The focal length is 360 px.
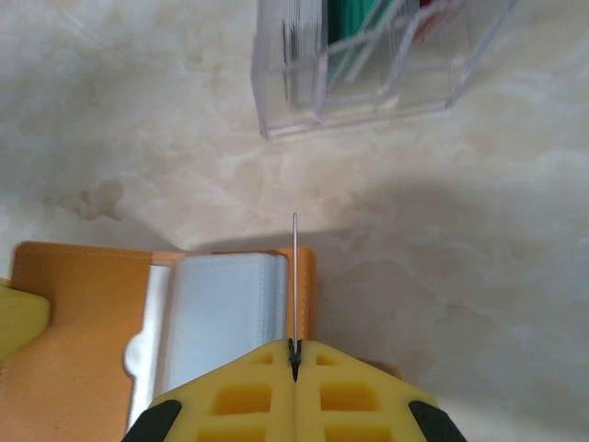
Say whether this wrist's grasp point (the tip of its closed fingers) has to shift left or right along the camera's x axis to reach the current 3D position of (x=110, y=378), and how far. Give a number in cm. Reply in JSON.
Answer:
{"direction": "left", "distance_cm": 8.9}

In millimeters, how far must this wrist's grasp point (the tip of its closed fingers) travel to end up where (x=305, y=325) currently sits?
47

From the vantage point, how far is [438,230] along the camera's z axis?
0.152 meters

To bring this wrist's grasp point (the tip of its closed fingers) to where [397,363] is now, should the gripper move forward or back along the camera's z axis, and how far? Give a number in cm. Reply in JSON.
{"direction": "forward", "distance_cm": 5.3}

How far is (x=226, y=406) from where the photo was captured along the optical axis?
0.072m

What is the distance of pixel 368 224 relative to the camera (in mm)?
164

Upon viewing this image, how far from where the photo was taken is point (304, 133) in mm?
187

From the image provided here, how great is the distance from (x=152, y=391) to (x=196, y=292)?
0.056 meters

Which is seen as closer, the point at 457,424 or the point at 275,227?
the point at 457,424

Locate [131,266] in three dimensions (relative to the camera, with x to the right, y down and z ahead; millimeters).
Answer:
(-82, 21, 182)

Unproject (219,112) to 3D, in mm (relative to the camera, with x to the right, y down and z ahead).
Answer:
(-44, -66, 211)

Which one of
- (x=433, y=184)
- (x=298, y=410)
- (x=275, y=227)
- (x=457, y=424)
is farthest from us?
(x=275, y=227)

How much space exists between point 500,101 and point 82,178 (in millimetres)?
250

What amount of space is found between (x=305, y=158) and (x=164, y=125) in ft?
0.330

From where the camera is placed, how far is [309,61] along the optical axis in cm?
14.4

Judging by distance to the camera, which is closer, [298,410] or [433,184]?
[298,410]

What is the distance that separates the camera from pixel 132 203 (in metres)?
0.221

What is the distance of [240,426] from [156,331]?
0.134 m

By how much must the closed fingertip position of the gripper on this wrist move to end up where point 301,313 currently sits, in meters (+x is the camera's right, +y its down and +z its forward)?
(0.002, -0.001, 0.047)

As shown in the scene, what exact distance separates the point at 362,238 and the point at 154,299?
107 mm

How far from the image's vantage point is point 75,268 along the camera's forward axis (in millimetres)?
170

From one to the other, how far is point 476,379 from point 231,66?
20.3cm

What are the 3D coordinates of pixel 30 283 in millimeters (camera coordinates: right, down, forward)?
(-119, 26, 161)

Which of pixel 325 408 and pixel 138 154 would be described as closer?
pixel 325 408

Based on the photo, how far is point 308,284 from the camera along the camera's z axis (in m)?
0.147

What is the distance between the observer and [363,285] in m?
0.159

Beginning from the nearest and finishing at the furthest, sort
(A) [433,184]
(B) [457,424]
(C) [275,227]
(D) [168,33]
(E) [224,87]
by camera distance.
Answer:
(B) [457,424]
(A) [433,184]
(C) [275,227]
(E) [224,87]
(D) [168,33]
